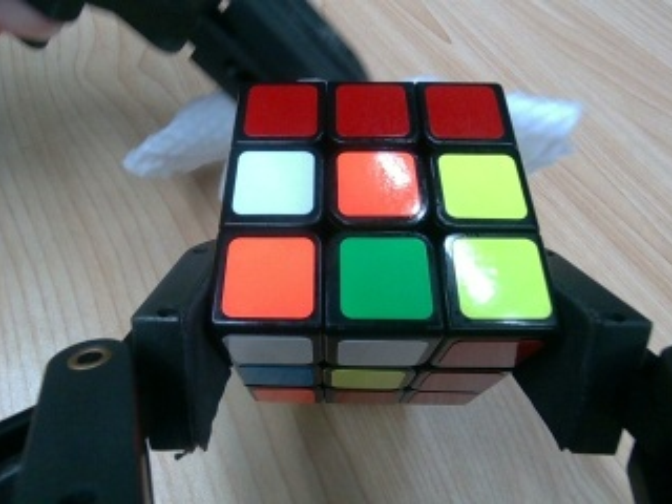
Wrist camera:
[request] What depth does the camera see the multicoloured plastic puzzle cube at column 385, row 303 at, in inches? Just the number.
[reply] 2.5
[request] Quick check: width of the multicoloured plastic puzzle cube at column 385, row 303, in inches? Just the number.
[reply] 1.9
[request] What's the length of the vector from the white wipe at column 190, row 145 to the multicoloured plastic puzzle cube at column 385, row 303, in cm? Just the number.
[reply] 8.8
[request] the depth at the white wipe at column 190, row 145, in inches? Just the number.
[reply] 5.0
